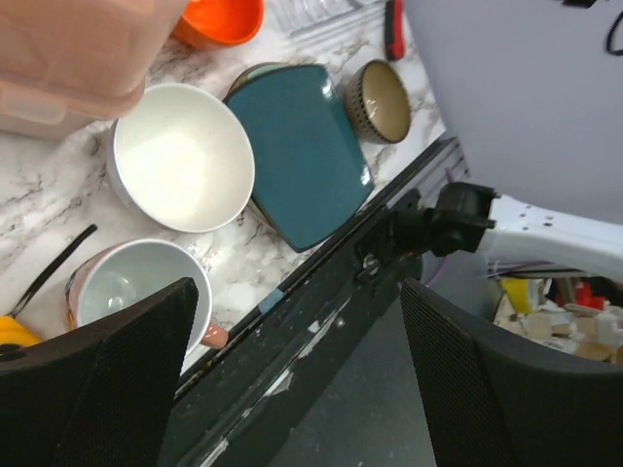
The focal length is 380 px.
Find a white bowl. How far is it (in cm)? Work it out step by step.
Location: (180, 155)
Edges: (149, 215), (219, 100)
Span in the image = √((219 - 149)² + (215 - 100)²) = 135 px
Real span ≈ 11.3 cm
Depth = focal length × real span / span in the image = 380 × 11.3 / 135 = 31.8 cm
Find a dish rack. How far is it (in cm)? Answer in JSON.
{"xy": [299, 17], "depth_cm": 49.0}
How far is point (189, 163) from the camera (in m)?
0.352
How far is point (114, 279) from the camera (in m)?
0.308
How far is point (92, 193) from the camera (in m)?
0.304
